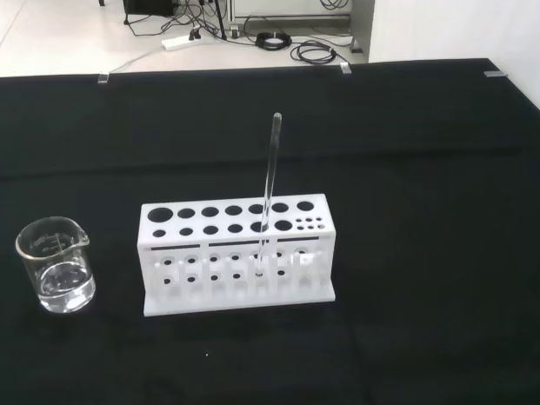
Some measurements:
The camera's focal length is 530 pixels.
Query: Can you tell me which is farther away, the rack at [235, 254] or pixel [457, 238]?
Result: Pixel [457, 238].
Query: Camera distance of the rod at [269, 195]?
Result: About 581 millimetres.
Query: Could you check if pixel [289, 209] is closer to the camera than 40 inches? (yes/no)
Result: Yes.
